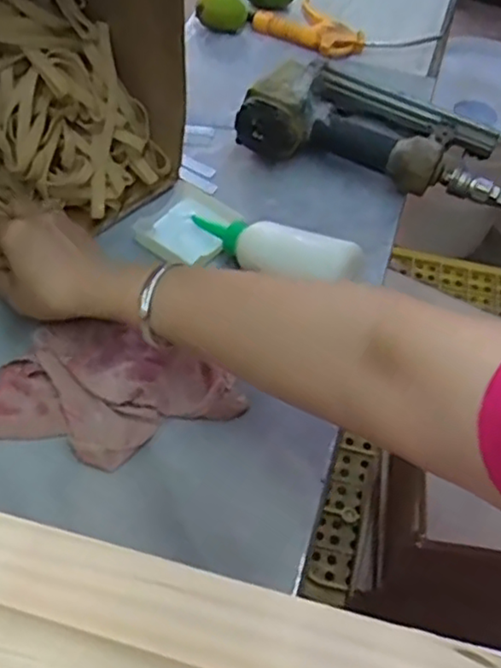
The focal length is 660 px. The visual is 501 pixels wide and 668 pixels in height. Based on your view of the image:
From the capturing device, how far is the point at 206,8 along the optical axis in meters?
0.760

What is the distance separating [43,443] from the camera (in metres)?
0.482

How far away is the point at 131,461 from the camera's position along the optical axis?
0.478m

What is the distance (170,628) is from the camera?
19.8 centimetres

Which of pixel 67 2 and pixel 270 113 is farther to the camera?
pixel 270 113

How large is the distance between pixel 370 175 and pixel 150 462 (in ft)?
1.130

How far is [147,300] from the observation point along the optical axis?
0.447 meters

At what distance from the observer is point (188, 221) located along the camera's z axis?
1.960ft

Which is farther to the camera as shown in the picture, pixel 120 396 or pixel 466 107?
pixel 466 107

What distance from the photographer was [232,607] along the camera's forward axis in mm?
200

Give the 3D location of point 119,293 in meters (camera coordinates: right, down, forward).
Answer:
(-0.090, -0.028, 0.455)

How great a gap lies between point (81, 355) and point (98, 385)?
30mm

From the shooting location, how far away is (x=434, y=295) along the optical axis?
1048 mm

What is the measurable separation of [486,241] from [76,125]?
4.074ft

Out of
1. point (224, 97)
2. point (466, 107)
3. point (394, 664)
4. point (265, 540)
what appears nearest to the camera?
point (394, 664)

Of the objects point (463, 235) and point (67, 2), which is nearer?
point (67, 2)

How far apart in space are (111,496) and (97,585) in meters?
0.264

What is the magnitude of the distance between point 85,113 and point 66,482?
310mm

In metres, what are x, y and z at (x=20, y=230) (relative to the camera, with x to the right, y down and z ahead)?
(-0.173, -0.078, 0.499)

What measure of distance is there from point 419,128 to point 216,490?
0.424 meters

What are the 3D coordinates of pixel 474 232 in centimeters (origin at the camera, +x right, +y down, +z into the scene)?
(52.9, -24.0, 155.8)

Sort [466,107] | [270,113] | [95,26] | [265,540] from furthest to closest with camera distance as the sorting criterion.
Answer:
[466,107] → [270,113] → [95,26] → [265,540]

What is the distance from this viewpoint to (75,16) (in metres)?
0.552
